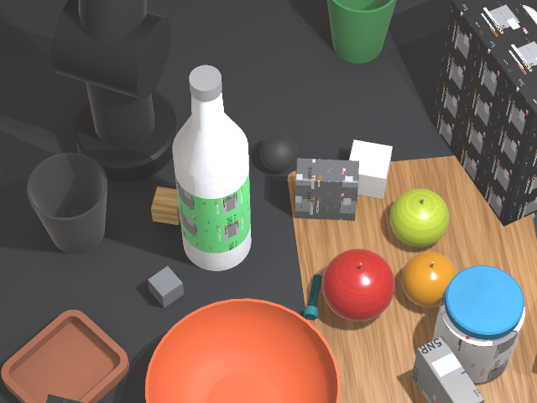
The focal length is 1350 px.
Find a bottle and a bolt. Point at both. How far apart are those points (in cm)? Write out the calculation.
Bottle: at (212, 178), depth: about 132.8 cm
Bolt: at (313, 299), depth: about 145.3 cm
Gap in the image plane: about 16.4 cm
Depth gap = 145.3 - 132.8 = 12.5 cm
Distance = sqrt(gap in the image plane^2 + depth gap^2) = sqrt(16.4^2 + 12.5^2) = 20.6 cm
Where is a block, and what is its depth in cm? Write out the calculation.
Pixel: (165, 206)
Edges: (164, 222), (169, 188)
Span in the image = sqrt((169 - 164)^2 + (222 - 188)^2) = 34 px
Actual span: about 3.8 cm
Depth = focal length * actual span / span in the image = 1350 * 3.8 / 34 = 150.9 cm
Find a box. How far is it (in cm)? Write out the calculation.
Pixel: (326, 189)
Edges: (295, 188), (356, 190)
Span in the image = sqrt((356 - 295)^2 + (190 - 188)^2) = 61 px
Actual span: about 6.6 cm
Depth = focal length * actual span / span in the image = 1350 * 6.6 / 61 = 146.1 cm
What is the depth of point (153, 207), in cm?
149.6
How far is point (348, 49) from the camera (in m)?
1.612
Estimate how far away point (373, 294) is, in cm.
140.1
